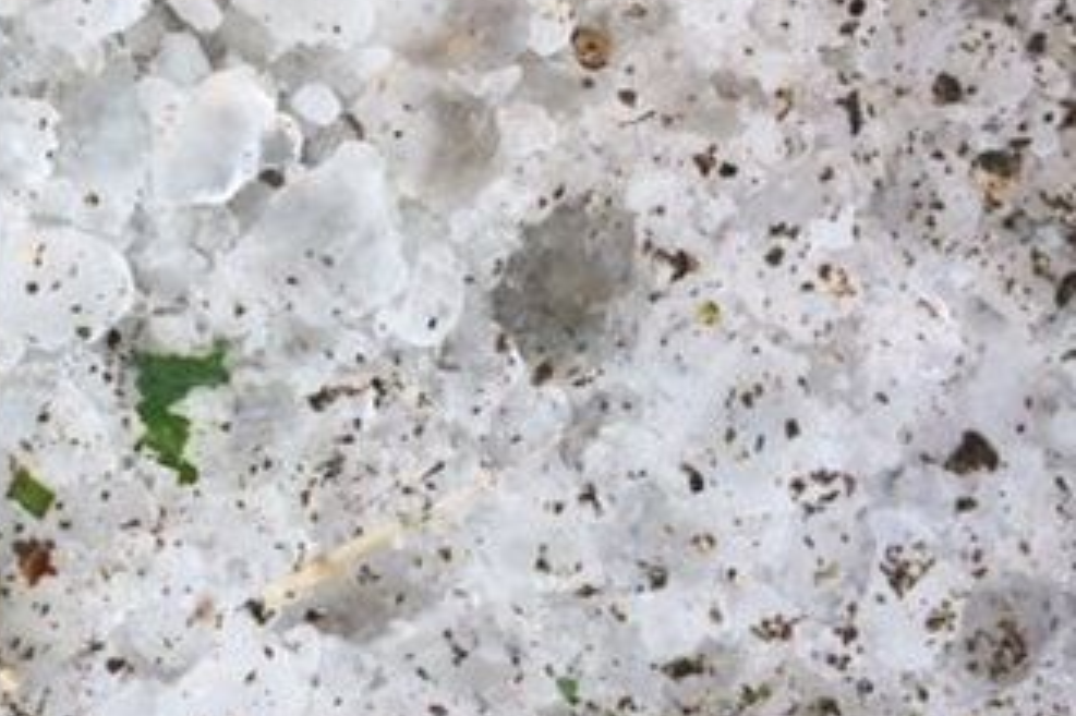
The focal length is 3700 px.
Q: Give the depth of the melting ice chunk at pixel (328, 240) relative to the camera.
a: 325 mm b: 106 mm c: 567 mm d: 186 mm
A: c
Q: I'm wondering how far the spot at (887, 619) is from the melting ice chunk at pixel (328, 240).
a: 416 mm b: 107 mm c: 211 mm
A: b
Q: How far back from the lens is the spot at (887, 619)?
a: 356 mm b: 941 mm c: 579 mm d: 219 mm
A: c
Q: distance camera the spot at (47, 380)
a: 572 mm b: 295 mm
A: a
